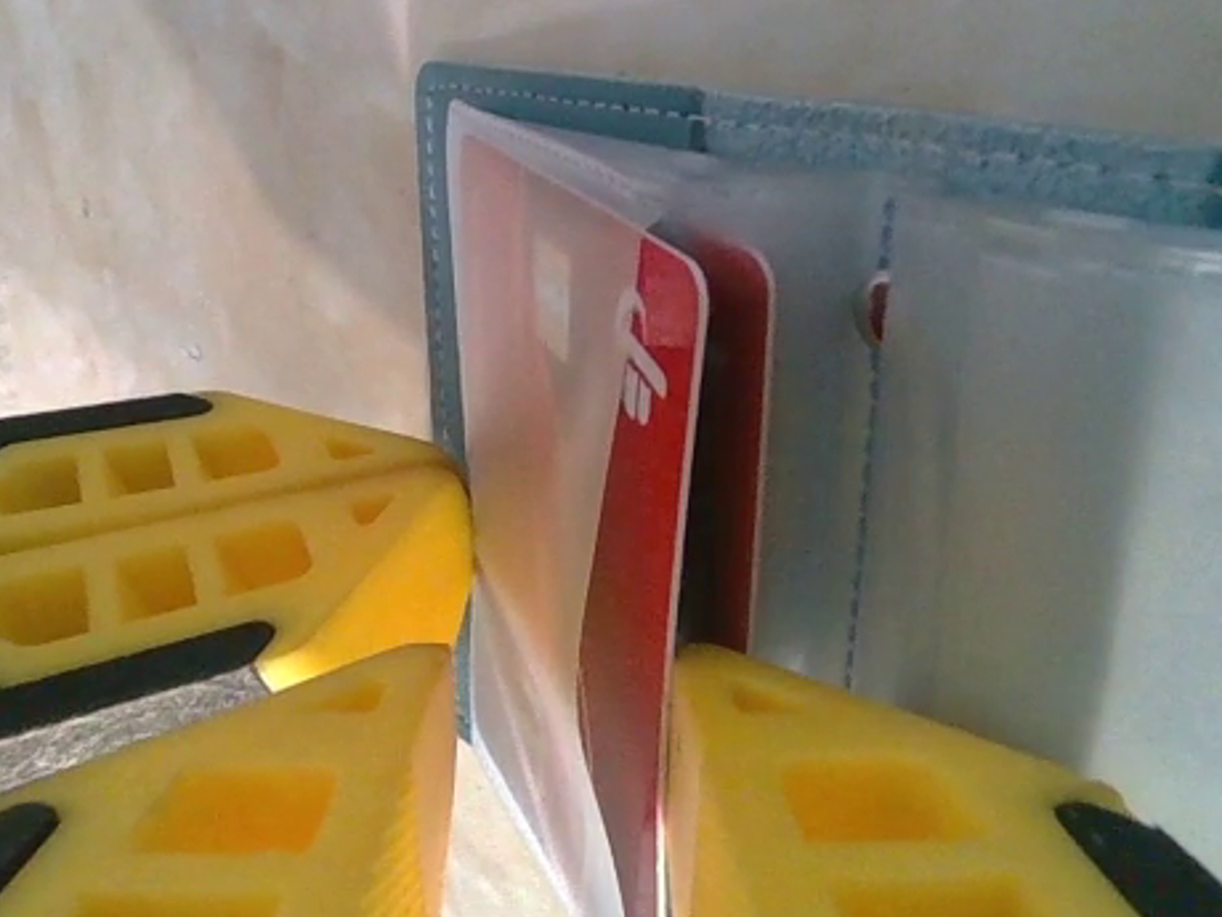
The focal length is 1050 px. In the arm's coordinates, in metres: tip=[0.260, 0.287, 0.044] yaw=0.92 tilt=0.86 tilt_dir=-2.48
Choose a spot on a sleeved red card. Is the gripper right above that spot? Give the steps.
Sleeved red card: at (630, 559)
Going straight down, the gripper lands at: (608, 669)
Offset right in the picture: about 0.004 m
Offset up in the picture: about 0.013 m
Picture right, in the arm's axes = (cos(yaw), sin(yaw)) = (cos(0.92), sin(0.92)) = (0.606, 0.796)
Picture up, in the arm's axes = (-sin(yaw), cos(yaw)) = (-0.796, 0.606)
Move = offset right * picture right + offset up * picture up = 0.004 * (0.606, 0.796) + 0.013 * (-0.796, 0.606) = (-0.008, 0.011) m
Target = tip + move = (0.260, 0.287) + (-0.008, 0.011) = (0.252, 0.298) m
Length of the move = sqrt((-0.008)^2 + 0.011^2) = 0.014 m
Lined up (within 0.02 m)? 0.014 < 0.02, so yes
